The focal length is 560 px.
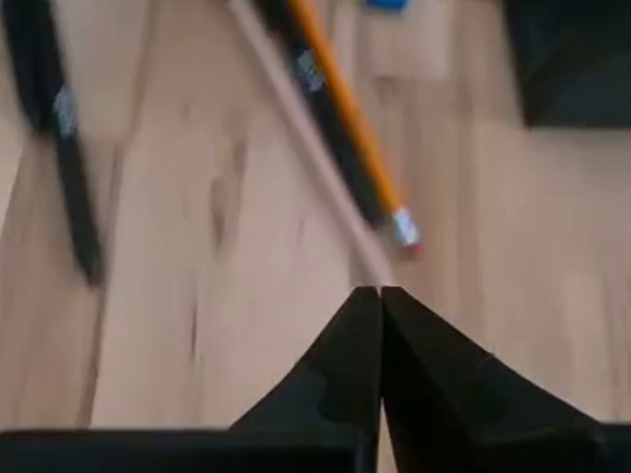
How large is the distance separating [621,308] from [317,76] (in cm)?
15.8

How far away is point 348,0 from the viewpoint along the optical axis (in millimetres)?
262

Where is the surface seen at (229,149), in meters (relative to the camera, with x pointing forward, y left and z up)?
(0.231, 0.035, 0.036)

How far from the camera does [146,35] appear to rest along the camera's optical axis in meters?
0.24

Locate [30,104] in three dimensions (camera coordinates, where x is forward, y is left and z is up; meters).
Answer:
(0.220, 0.112, 0.052)

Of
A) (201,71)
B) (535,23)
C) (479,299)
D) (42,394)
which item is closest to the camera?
(42,394)

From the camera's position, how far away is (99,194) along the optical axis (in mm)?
220

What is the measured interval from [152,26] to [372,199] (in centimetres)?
12.5

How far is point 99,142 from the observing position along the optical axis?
0.23 meters

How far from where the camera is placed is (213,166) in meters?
0.23

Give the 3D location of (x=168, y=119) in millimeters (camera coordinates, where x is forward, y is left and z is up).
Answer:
(233, 61, 48)

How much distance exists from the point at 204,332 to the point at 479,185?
127 mm

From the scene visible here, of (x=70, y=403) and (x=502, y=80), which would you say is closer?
(x=70, y=403)

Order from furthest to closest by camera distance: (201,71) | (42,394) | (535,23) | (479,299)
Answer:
(535,23) > (201,71) > (479,299) > (42,394)

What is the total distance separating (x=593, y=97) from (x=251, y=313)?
0.535 ft

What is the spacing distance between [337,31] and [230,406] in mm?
168

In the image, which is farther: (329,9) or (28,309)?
(329,9)

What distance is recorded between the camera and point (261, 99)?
0.788ft

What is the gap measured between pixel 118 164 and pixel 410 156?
12.0 cm

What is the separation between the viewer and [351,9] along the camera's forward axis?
0.26 metres

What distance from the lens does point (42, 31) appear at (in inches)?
9.06

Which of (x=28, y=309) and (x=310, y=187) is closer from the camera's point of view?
(x=28, y=309)

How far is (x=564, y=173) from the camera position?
24.2 centimetres
